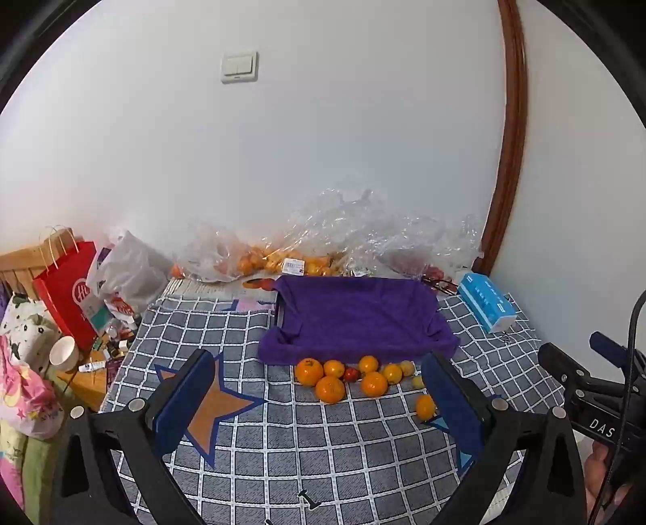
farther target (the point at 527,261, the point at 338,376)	The point at 527,261.
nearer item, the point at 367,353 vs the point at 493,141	The point at 367,353.
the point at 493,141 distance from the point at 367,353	72.7 centimeters.
